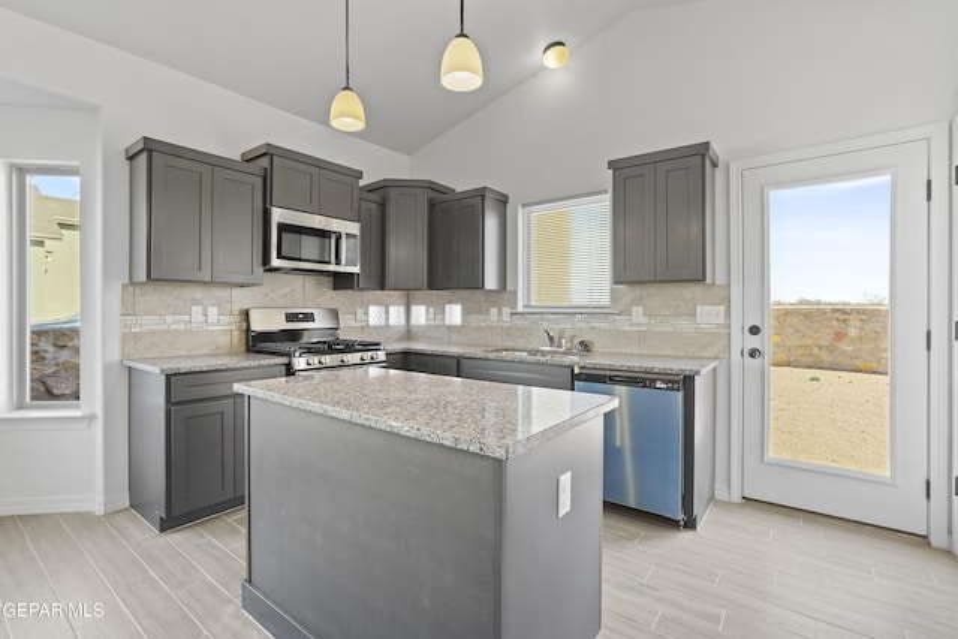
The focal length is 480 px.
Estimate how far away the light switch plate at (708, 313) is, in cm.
334.2
